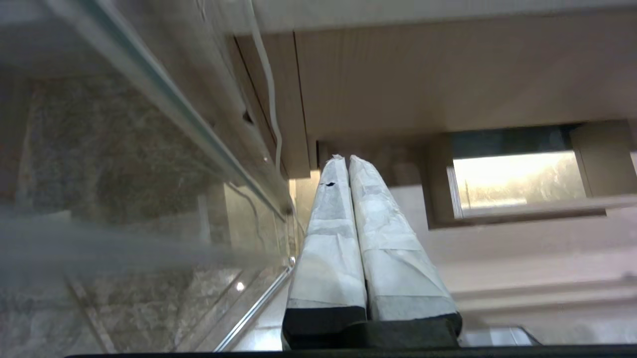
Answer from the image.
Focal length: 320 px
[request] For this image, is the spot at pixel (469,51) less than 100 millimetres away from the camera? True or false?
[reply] false
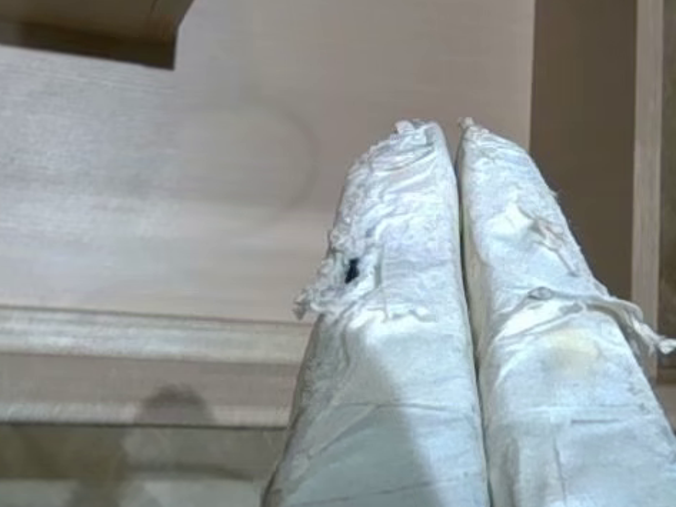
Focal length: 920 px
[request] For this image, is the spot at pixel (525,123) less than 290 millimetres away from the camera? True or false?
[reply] false
